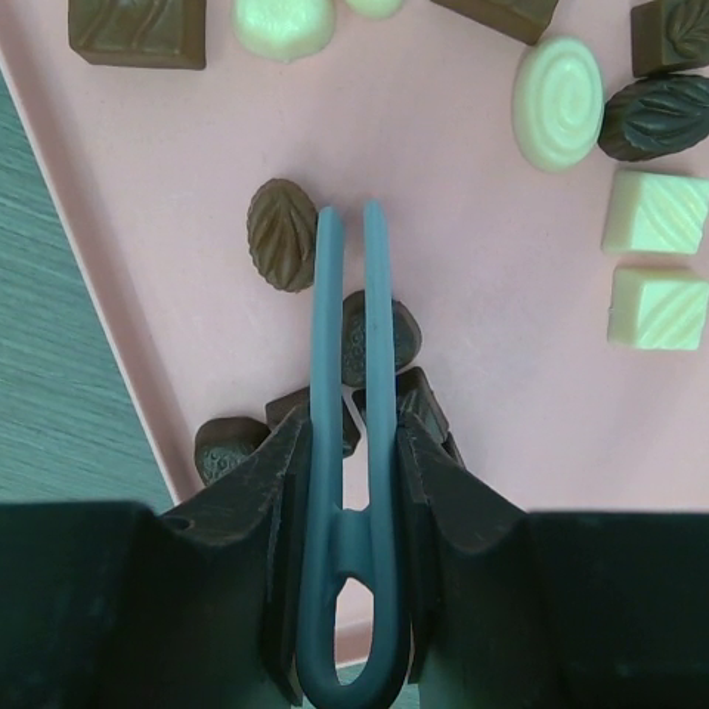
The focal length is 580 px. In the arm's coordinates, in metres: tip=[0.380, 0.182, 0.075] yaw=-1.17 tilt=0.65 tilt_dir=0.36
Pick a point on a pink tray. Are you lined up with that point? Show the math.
Pink tray: at (154, 158)
Spot straight below the gripper: (357, 423)
Gap right in the picture ≈ -0.064 m
Gap up in the picture ≈ 0.069 m
Picture right, in the arm's axes = (cos(yaw), sin(yaw)) = (cos(-1.17), sin(-1.17)) = (0.390, -0.921)
Picture up, in the arm's axes = (-sin(yaw), cos(yaw)) = (0.921, 0.390)
Move = gap right * picture right + gap up * picture up = -0.064 * (0.390, -0.921) + 0.069 * (0.921, 0.390) = (0.039, 0.086) m
Goal = tip + move = (0.380, 0.182) + (0.039, 0.086) = (0.419, 0.268) m
Length of the move = sqrt(0.039^2 + 0.086^2) = 0.094 m
Lined up (within 0.02 m)? 0.094 >= 0.02, so no
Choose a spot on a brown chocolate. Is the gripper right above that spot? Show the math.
Brown chocolate: at (145, 33)
Spot straight below the gripper: (357, 423)
Gap right in the picture ≈ -0.058 m
Gap up in the picture ≈ 0.101 m
Picture right, in the arm's axes = (cos(yaw), sin(yaw)) = (cos(-1.17), sin(-1.17)) = (0.390, -0.921)
Picture up, in the arm's axes = (-sin(yaw), cos(yaw)) = (0.921, 0.390)
Move = gap right * picture right + gap up * picture up = -0.058 * (0.390, -0.921) + 0.101 * (0.921, 0.390) = (0.070, 0.093) m
Goal = tip + move = (0.380, 0.182) + (0.070, 0.093) = (0.450, 0.275) m
Length of the move = sqrt(0.070^2 + 0.093^2) = 0.116 m
Lined up (within 0.02 m)? 0.116 >= 0.02, so no
